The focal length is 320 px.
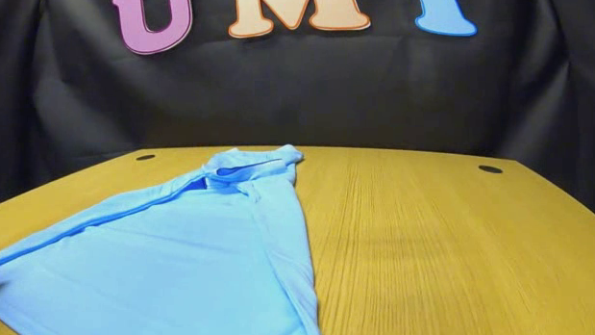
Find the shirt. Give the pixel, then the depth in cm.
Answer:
(201,289), 21.4 cm

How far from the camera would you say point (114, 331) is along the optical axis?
15.6cm

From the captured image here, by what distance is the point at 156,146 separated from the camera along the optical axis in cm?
86.6

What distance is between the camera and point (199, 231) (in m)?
0.316

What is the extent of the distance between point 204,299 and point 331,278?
0.103m

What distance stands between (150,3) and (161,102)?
377 millimetres

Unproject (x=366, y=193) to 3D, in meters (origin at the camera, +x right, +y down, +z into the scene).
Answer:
(0.102, 0.039, 0.441)

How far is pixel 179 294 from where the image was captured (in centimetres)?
20.6

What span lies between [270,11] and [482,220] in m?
0.729

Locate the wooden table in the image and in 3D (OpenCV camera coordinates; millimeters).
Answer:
[489,270], at (189, 96, 236)

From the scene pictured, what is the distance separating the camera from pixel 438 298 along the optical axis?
0.202 metres

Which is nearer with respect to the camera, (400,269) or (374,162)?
(400,269)

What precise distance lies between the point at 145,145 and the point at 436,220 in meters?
0.839

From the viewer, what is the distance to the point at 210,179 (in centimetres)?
44.4

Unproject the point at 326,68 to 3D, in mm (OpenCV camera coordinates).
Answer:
(82, -288, 756)

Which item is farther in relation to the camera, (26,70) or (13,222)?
(26,70)

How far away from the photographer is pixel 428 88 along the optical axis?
72.9 cm

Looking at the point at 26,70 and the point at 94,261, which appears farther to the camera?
the point at 26,70

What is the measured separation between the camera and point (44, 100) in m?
0.815
